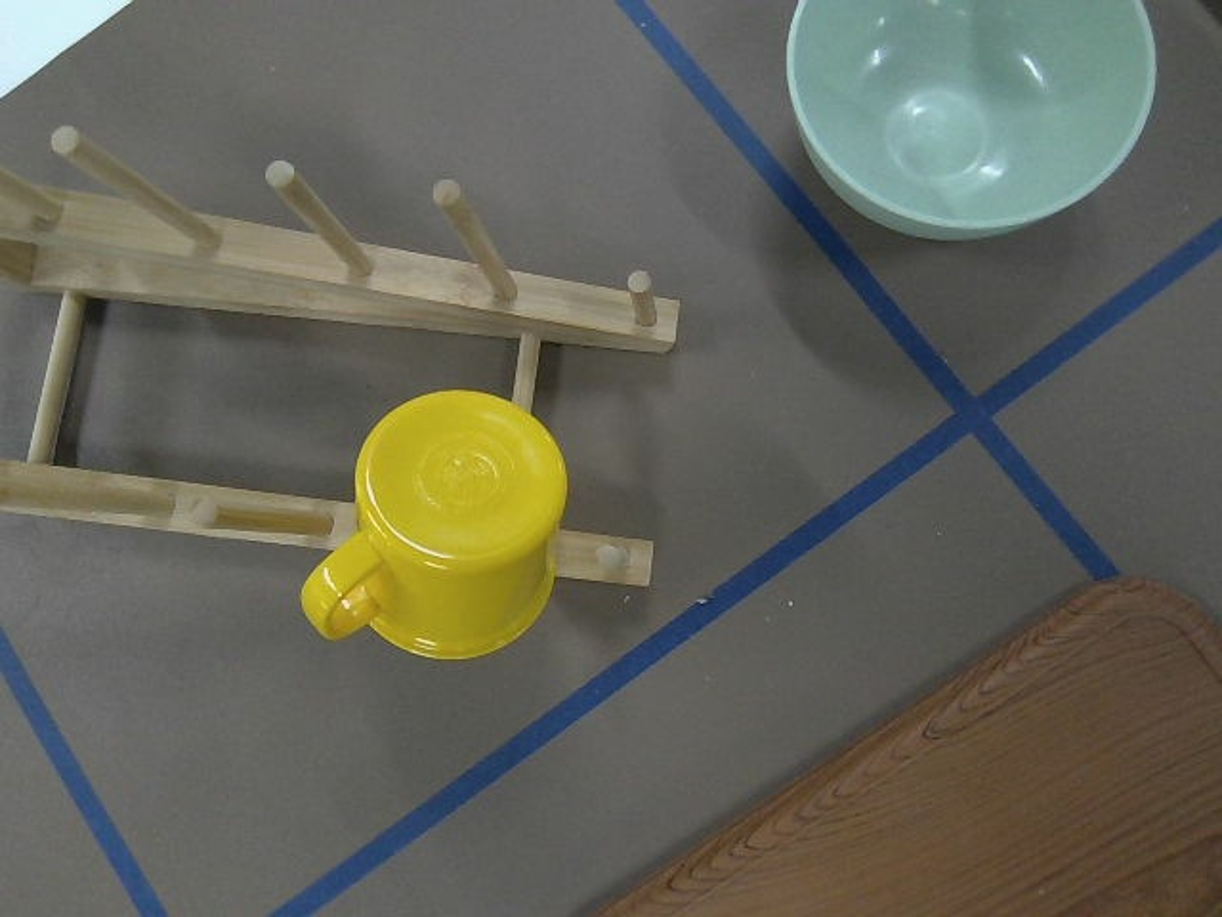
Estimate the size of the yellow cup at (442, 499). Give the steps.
Actual size ≈ 9.3 cm
Opposite edges: (416, 652), (462, 392)
Size in pixels = sqrt((462 - 416)^2 + (652 - 392)^2) = 264 px
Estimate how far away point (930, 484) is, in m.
0.363
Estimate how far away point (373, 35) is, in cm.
41.4
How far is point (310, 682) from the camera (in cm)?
37.5
